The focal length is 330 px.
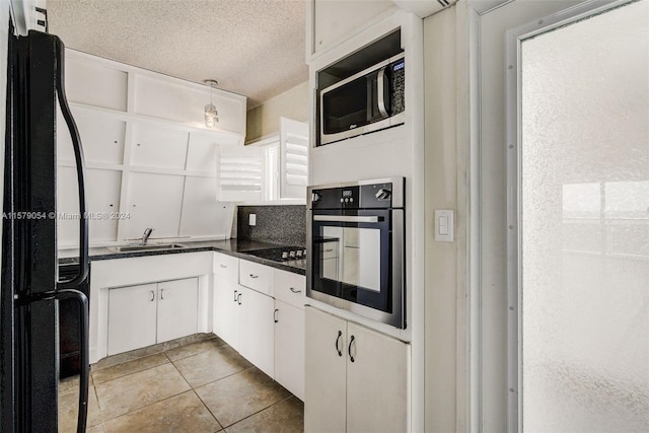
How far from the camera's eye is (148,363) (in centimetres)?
275

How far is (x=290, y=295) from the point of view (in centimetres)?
214

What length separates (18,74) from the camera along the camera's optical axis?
29.8 inches

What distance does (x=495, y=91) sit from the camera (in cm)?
116

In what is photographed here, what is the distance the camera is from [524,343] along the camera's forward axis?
3.61ft

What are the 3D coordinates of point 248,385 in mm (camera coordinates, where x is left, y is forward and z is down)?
(552, 2396, 1237)

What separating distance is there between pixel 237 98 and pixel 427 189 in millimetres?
2795

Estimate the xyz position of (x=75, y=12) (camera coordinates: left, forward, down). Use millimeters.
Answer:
(1550, 2043, -1269)

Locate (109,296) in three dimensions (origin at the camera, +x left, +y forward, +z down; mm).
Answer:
(1749, 2662, 650)

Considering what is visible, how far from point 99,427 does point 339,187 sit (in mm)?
2010

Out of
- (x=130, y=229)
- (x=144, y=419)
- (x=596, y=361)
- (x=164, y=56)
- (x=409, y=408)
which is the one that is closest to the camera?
(x=596, y=361)

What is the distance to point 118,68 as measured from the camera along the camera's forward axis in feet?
9.07

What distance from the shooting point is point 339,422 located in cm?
156

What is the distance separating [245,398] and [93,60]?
9.38ft

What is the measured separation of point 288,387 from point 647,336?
191cm

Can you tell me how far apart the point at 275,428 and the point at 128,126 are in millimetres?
2647

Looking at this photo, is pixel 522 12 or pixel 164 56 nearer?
pixel 522 12

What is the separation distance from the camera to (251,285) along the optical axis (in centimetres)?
255

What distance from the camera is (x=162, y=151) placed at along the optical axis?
10.3 ft

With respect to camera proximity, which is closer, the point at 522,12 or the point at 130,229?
the point at 522,12

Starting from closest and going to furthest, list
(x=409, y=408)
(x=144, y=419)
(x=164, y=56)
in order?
(x=409, y=408)
(x=144, y=419)
(x=164, y=56)

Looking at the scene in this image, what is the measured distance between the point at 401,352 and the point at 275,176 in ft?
8.21

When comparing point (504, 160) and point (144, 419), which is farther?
point (144, 419)
